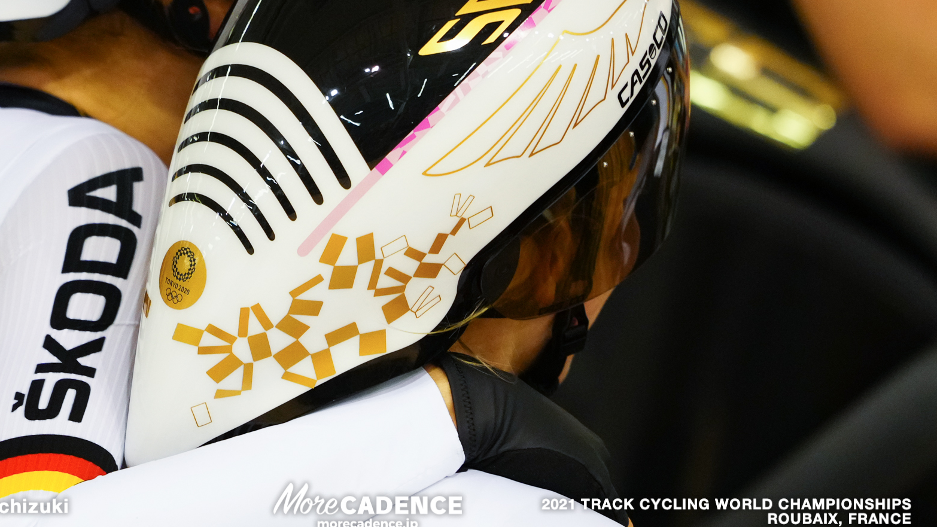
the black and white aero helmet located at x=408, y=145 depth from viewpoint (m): 0.647
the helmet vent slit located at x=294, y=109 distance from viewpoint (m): 0.658
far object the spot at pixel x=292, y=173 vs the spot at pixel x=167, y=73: spot at pixel x=167, y=73
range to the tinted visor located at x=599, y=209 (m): 0.705
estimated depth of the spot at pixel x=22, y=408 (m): 0.671
